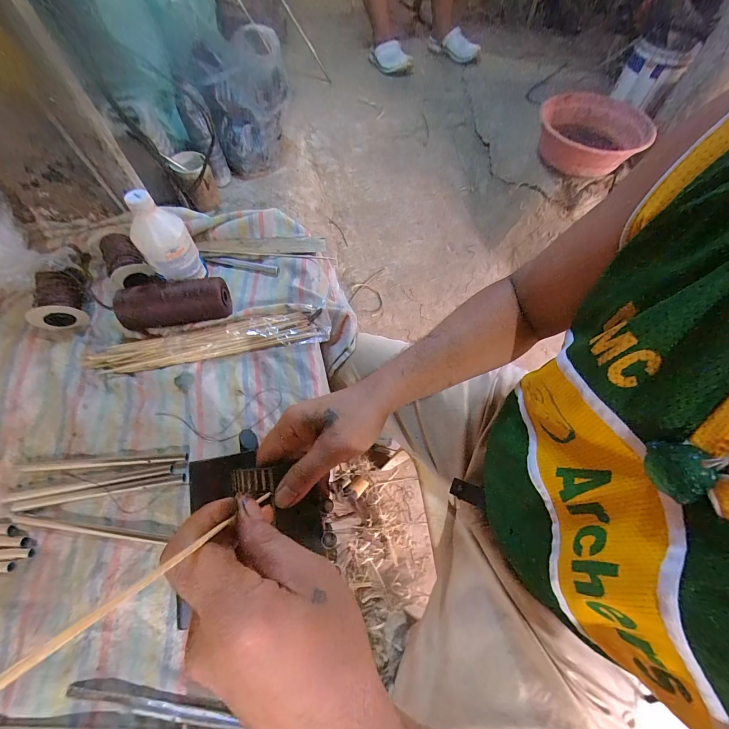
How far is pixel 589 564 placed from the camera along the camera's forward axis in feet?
0.757

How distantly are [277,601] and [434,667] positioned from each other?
366mm

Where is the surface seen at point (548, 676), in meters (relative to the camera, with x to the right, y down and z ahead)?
(0.197, 0.334, 0.355)

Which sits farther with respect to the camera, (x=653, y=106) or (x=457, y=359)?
(x=653, y=106)

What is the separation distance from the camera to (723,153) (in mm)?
174

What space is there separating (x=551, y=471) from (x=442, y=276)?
0.937m

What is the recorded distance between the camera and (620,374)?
0.210 meters

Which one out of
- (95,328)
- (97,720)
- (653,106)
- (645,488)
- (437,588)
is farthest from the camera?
(653,106)

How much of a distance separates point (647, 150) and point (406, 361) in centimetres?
114.2

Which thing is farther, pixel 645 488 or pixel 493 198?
pixel 493 198

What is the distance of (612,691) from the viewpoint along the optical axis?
0.349m

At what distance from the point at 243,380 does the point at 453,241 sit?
0.951 metres

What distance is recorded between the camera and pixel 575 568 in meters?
0.244

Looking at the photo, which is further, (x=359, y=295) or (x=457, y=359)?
(x=359, y=295)

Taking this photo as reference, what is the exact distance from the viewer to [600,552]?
0.739ft

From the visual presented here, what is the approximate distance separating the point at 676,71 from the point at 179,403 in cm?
162.5

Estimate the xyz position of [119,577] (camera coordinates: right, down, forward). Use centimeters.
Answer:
(-27.9, 24.3, 37.8)

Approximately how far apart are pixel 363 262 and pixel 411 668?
1001mm

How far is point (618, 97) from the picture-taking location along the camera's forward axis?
1.031 m

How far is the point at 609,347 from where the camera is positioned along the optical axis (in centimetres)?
20.9

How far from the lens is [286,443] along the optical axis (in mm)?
271

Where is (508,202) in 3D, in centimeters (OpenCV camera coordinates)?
(47.3, -53.1, 108.8)

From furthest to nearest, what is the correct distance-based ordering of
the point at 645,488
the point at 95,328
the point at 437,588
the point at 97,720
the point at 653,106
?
1. the point at 653,106
2. the point at 95,328
3. the point at 437,588
4. the point at 97,720
5. the point at 645,488
